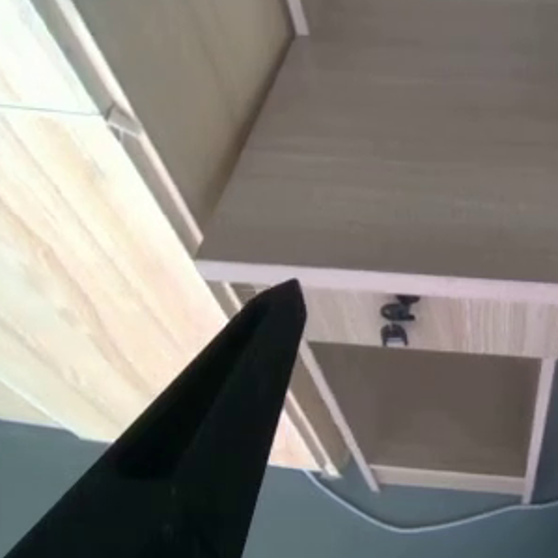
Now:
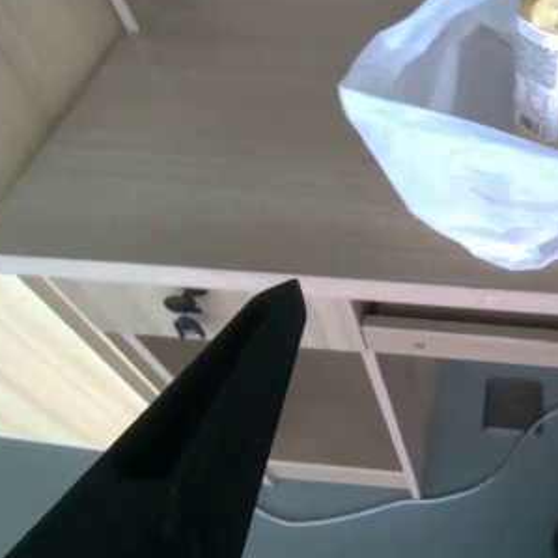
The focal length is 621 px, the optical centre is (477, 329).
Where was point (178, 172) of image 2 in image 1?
[386, 178]
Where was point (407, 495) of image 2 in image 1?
[518, 501]
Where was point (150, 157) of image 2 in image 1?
[353, 163]
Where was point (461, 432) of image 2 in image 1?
out of view
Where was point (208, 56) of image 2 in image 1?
[383, 60]
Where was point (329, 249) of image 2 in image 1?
out of view
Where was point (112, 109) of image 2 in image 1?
[301, 113]
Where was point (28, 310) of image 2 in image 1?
[201, 317]
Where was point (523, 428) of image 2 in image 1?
out of view
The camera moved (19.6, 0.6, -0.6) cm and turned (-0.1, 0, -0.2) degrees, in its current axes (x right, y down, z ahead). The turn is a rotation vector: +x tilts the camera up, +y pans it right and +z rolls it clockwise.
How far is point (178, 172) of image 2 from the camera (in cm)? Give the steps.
In image 1: (386, 178)
Lens distortion: small
Corrected for the turn = (386, 178) rotated by (0.1, 0, 0.2) degrees = (386, 177)
Parallax in x = 386 - 178 = 208 px
Pixels from centre = 386 - 477 = -91 px
Depth = (focal length * move right - pixels from centre * move ahead) / parallax = (621 * 19.6 - (-91) * (-0.6)) / 208 = (12171.6 - 54.6) / 208 = 12117 / 208 = 58.3 cm
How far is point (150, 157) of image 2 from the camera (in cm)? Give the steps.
In image 1: (353, 163)
Lens distortion: small
Corrected for the turn = (353, 163) rotated by (0.1, 0, 0.2) degrees = (354, 161)
Parallax in x = 354 - 150 = 204 px
Pixels from centre = 354 - 477 = -123 px
Depth = (focal length * move right - pixels from centre * move ahead) / parallax = (621 * 19.6 - (-123) * (-0.6)) / 204 = (12171.6 - 73.8) / 204 = 12097.8 / 204 = 59.3 cm
